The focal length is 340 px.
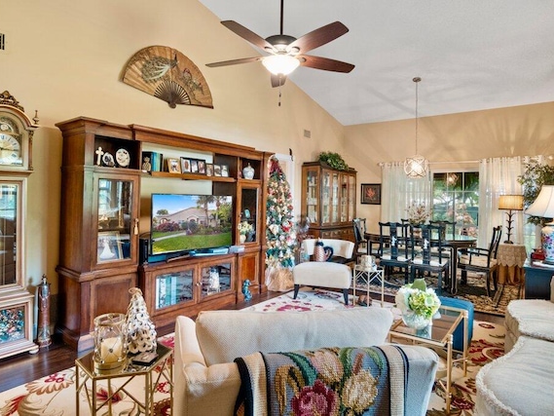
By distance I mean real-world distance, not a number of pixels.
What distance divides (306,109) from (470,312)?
4894 millimetres

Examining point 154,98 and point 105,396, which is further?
point 154,98

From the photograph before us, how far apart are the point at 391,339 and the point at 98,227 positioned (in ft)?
9.23

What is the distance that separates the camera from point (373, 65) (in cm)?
538

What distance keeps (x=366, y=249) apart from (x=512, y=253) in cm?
238

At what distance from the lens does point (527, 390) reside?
1650 mm

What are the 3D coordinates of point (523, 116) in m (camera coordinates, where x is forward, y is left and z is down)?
(6.10, -4.43, -1.64)

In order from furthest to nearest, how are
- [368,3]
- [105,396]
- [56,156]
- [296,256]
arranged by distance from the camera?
1. [296,256]
2. [368,3]
3. [56,156]
4. [105,396]

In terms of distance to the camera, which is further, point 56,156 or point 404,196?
point 404,196

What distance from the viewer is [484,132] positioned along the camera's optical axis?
649cm

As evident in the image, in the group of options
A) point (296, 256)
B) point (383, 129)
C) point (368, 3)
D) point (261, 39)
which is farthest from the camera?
point (383, 129)

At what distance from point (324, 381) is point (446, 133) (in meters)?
6.89

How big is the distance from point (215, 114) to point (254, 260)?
2238mm

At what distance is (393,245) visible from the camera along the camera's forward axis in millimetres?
5199

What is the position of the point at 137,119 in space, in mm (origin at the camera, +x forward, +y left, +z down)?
(4006, 1664, -1058)

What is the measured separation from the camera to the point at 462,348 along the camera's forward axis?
2.92m

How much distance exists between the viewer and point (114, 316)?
182 centimetres

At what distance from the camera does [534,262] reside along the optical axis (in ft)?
11.4

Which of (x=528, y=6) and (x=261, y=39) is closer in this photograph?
(x=261, y=39)

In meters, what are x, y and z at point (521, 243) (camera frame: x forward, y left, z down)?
(6.10, -4.39, 0.63)

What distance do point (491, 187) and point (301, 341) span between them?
6.45 metres

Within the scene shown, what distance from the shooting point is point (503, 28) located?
4.10 m

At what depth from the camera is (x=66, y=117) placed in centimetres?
341
